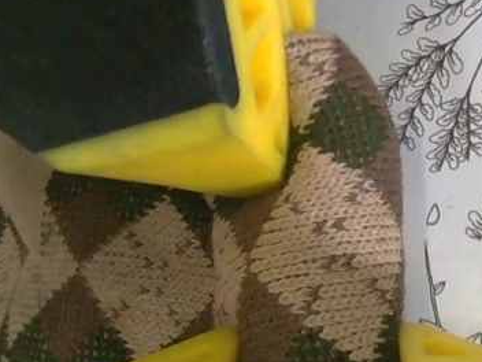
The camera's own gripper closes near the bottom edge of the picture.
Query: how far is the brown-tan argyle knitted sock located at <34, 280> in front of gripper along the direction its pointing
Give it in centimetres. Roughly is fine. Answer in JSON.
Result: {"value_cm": 3}
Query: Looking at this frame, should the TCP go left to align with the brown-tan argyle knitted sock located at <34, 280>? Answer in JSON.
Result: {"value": true}
